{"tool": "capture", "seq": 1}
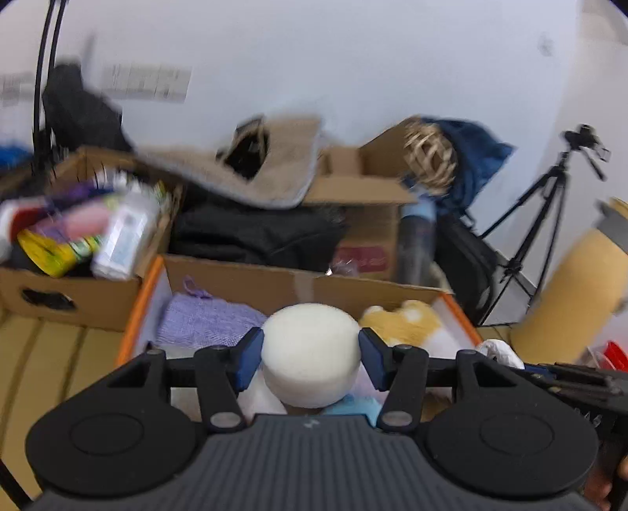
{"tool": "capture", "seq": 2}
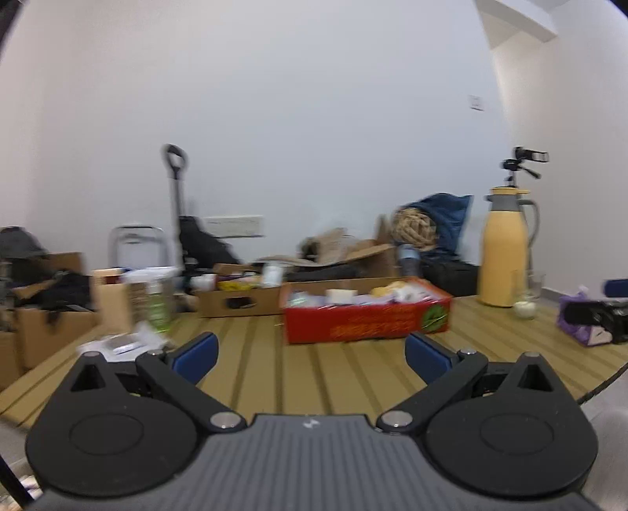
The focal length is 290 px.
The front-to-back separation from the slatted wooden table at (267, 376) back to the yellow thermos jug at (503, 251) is 22 centimeters.
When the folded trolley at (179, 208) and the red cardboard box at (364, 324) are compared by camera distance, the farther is the folded trolley.
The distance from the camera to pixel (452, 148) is 130 centimeters.
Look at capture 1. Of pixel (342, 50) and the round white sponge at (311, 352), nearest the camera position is the round white sponge at (311, 352).
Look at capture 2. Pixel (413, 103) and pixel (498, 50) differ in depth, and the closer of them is pixel (413, 103).
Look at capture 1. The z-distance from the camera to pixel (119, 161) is 41 centimeters.
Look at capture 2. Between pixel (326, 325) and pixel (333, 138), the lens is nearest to pixel (326, 325).
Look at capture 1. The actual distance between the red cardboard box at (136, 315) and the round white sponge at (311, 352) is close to 14 centimeters.
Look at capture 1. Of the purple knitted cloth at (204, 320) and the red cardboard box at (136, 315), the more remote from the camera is the purple knitted cloth.
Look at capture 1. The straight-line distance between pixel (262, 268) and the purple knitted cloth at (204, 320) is 8 centimeters.
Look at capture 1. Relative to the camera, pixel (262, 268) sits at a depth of 28 centimeters.
